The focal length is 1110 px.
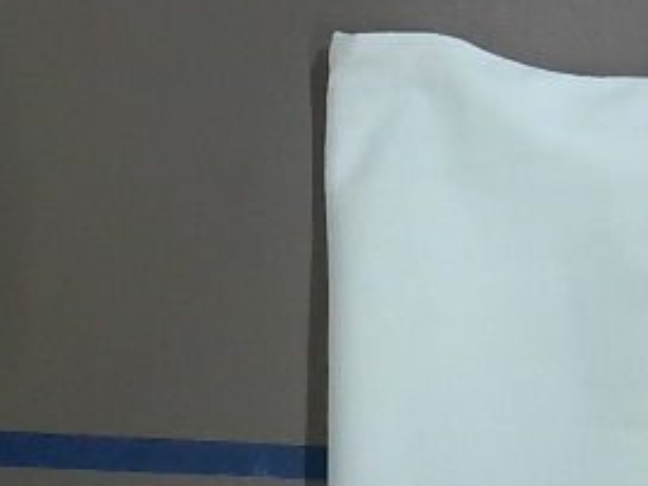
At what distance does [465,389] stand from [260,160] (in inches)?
3.82

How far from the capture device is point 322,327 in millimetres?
351

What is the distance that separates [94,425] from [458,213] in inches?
5.34

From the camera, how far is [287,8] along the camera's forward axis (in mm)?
376

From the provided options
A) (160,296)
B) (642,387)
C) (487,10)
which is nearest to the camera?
(160,296)

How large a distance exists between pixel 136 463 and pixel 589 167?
0.181 m

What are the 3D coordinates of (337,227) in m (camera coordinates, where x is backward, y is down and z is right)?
(-0.360, -0.005, 0.004)

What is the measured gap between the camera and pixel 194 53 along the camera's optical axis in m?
0.364

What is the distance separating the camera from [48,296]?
33.4 centimetres

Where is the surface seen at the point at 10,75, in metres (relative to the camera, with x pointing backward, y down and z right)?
(-0.348, -0.054, -0.101)

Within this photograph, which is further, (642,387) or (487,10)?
(487,10)

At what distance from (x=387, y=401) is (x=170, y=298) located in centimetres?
7.3

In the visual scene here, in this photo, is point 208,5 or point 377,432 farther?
point 208,5

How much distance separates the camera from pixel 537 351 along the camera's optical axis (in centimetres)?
36.2

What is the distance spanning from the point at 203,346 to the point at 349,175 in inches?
2.93

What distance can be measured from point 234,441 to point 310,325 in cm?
4.3

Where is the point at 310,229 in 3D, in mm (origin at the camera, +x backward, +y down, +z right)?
(-359, -4, -4)

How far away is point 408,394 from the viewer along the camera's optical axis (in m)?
0.348

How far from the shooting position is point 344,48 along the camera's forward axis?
374 mm

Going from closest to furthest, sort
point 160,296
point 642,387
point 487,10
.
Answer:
point 160,296, point 642,387, point 487,10

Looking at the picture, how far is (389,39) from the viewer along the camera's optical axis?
1.235 ft

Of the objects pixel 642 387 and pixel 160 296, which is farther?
pixel 642 387

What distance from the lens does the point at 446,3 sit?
391mm
